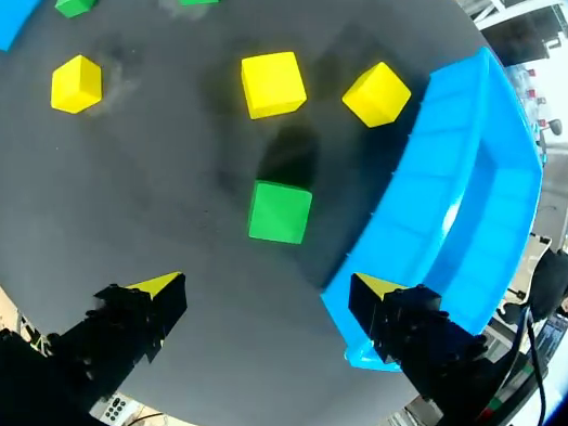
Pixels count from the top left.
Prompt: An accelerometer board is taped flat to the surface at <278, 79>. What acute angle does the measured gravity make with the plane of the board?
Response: 88 degrees

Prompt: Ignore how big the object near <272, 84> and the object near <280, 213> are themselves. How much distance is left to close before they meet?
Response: 35 mm

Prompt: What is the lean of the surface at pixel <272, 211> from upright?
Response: 89 degrees

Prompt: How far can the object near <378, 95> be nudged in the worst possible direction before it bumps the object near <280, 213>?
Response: 63 mm

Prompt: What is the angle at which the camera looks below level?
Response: 75 degrees

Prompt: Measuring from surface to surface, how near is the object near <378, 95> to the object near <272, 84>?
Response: 33 mm

